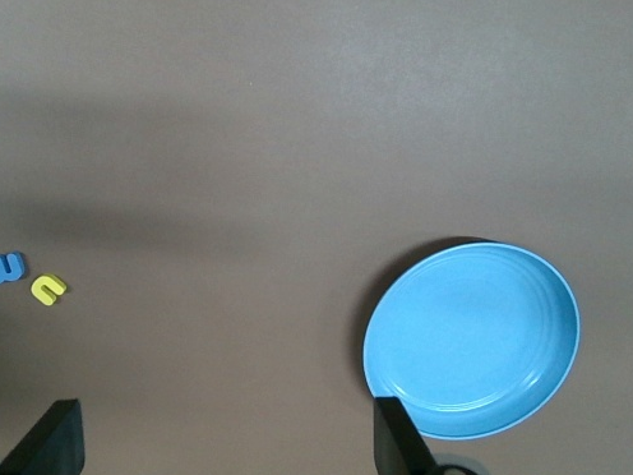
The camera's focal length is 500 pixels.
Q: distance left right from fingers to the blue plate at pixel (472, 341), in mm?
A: 210 mm right, more or less.
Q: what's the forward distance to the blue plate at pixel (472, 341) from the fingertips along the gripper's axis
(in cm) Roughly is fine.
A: 29 cm from the fingertips.
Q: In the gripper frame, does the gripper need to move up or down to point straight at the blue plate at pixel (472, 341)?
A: You'd move down.
